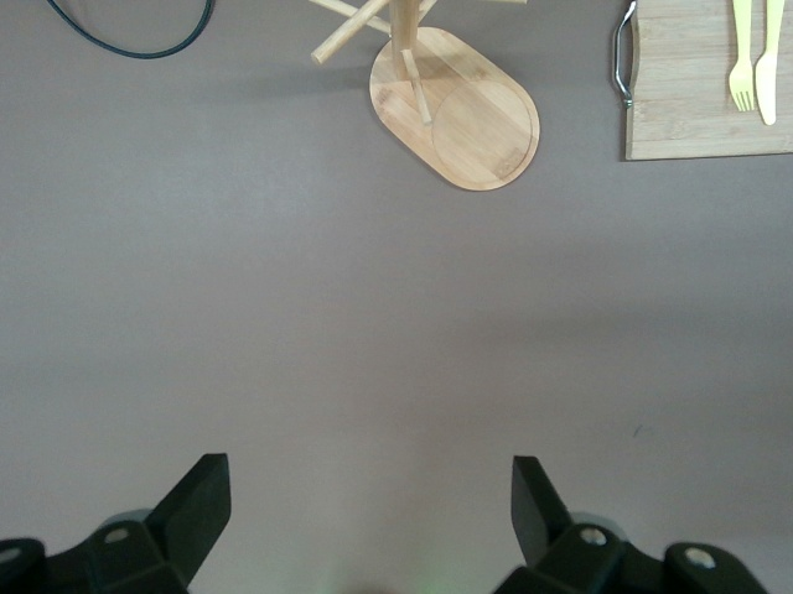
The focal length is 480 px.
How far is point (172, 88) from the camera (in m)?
0.575
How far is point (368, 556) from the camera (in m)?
0.690
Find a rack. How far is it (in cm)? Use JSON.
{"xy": [456, 109], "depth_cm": 56.8}
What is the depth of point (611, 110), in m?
0.576
